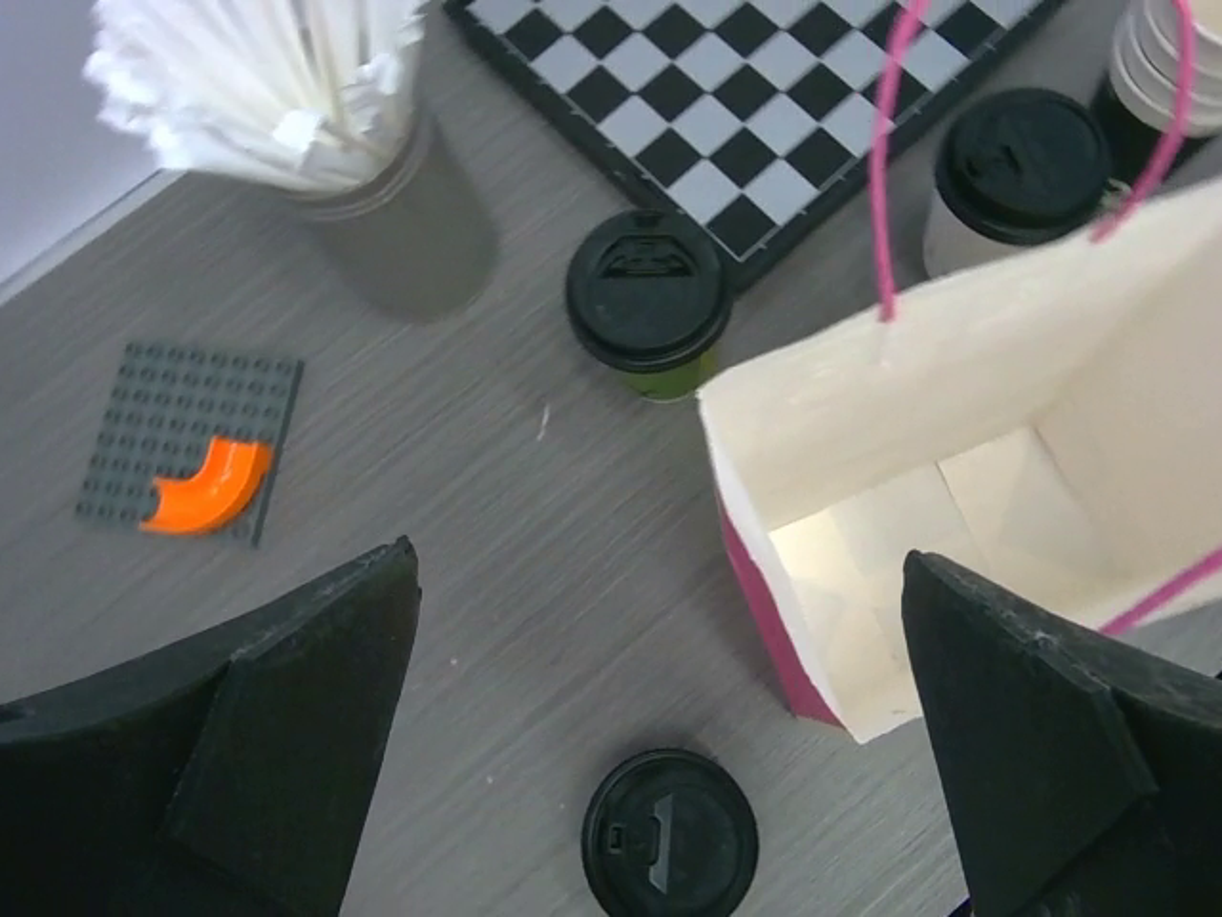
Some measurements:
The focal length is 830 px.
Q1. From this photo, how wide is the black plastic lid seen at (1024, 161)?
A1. 85 millimeters or so.

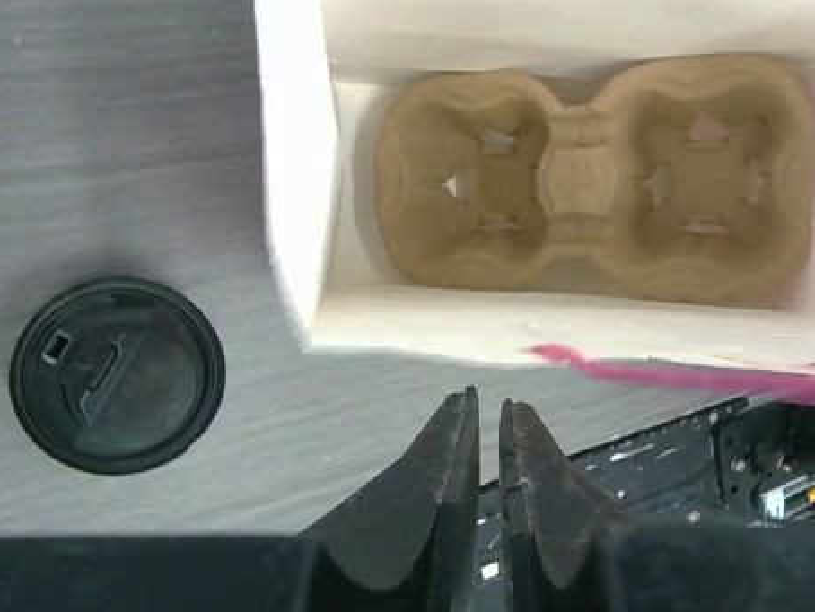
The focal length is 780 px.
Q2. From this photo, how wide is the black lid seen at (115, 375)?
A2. 92 millimeters or so.

